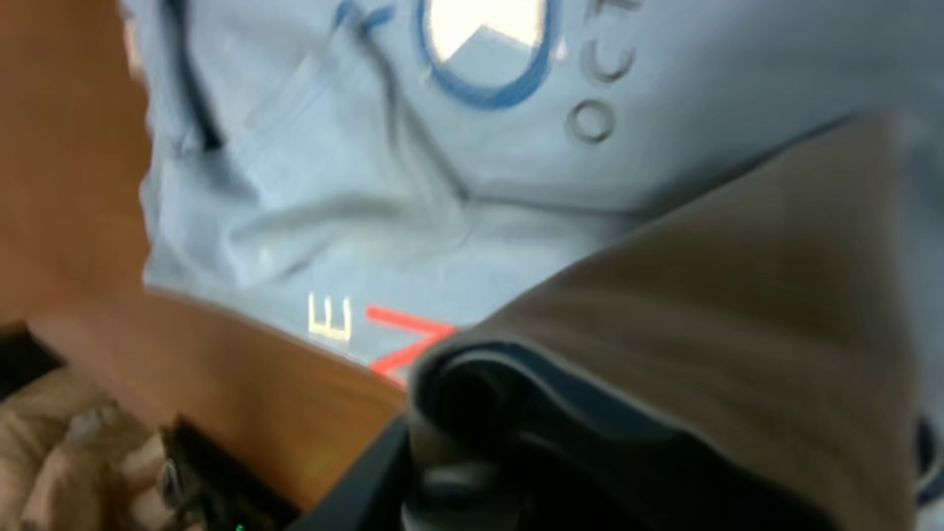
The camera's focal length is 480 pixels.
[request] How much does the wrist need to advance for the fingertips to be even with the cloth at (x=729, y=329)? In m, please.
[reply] 0.048 metres.
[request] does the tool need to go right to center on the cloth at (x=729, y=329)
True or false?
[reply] True.
